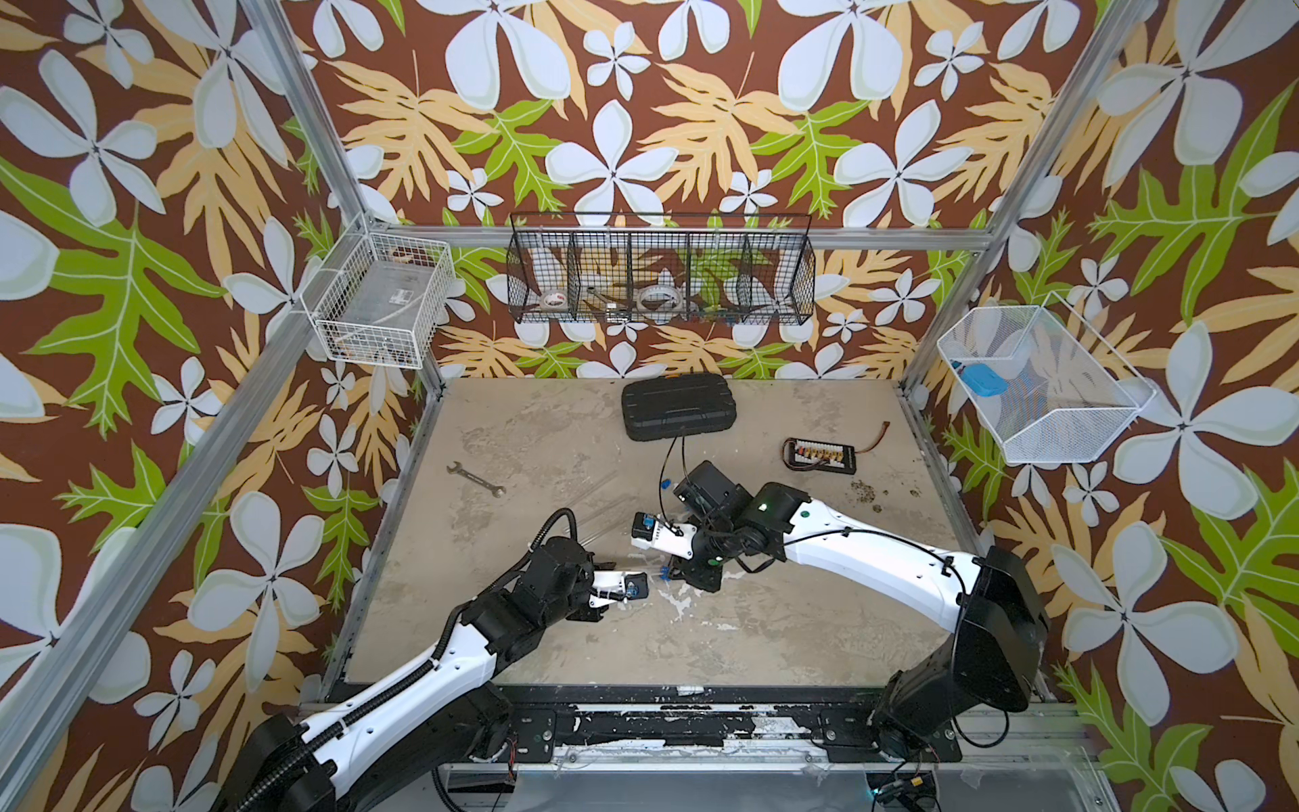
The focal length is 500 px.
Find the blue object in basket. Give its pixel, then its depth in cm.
(984, 381), 87.2 cm
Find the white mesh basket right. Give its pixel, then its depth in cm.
(1051, 393), 82.6 cm
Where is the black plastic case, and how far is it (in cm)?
(670, 405), 110.2 cm
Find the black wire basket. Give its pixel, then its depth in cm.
(599, 268), 101.8 cm
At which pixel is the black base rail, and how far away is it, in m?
(674, 725), 0.770 m
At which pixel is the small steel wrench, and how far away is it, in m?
(457, 468), 1.074 m
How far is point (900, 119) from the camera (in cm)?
81.0
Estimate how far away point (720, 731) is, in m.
0.764
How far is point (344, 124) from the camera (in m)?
0.812
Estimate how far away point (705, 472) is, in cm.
63.2
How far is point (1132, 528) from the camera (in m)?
0.680
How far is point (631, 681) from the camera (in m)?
0.816
